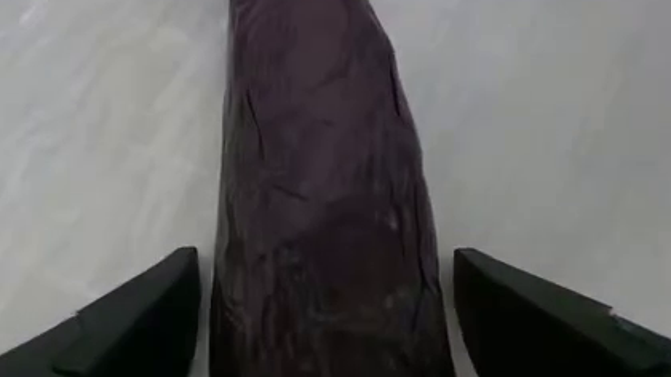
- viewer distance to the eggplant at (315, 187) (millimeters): 80
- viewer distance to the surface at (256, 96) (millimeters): 85
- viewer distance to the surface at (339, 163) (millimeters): 81
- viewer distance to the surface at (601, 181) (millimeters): 120
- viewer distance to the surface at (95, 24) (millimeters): 117
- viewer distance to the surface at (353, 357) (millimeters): 74
